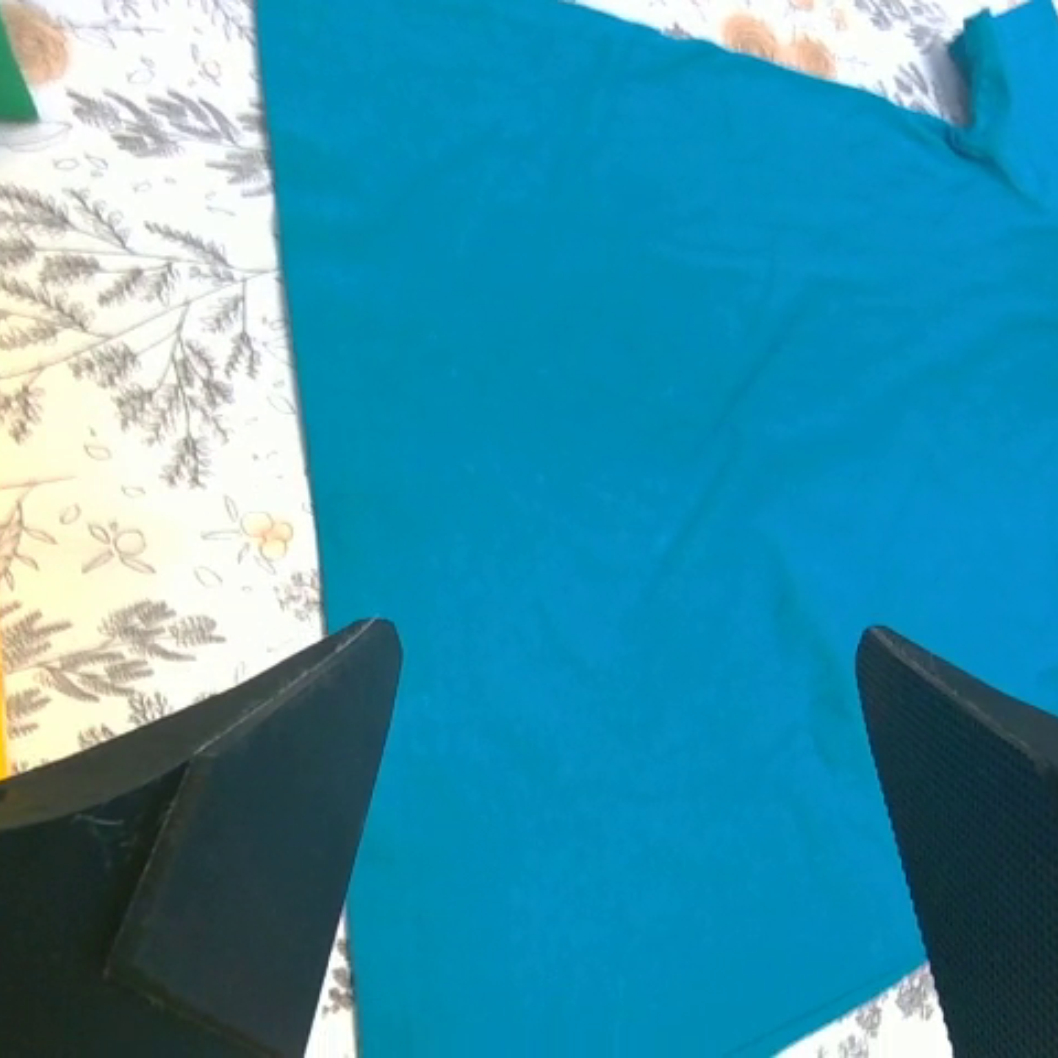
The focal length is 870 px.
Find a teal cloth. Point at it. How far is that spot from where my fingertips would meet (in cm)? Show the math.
Where the fingertips would meet: pixel (620, 641), depth: about 14.9 cm
Teal cloth: pixel (713, 362), depth: about 38.2 cm
Ahead = object depth - fingertip depth = 38.2 - 14.9 = 23.3 cm
Right of the fingertips: about 3.9 cm
Down from the fingertips: about -9.5 cm
Total distance = sqrt(ahead^2 + right^2 + down^2) = sqrt(23.3^2 + 3.9^2 + (-9.5)^2) = 25.5 cm
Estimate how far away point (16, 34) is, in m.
0.270
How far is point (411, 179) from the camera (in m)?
0.327
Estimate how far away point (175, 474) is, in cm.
27.1
